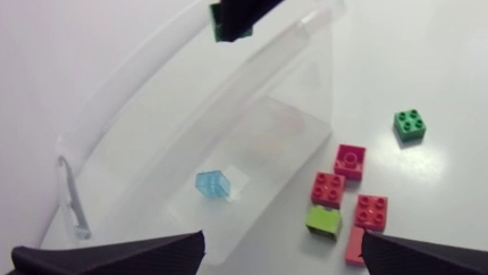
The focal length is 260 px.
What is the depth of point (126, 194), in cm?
12.1
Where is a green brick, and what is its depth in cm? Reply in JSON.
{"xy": [410, 125], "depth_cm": 27.4}
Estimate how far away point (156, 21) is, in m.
0.490
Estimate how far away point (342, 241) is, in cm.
25.6
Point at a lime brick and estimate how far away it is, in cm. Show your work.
Pixel: (325, 223)
Edge pixels: (307, 217), (341, 225)
Apparent span = √((341 − 307)² + (225 − 217)²) = 35 px
Actual span ≈ 3.4 cm
Depth = focal length × actual span / apparent span = 260 × 3.4 / 35 = 25.3 cm
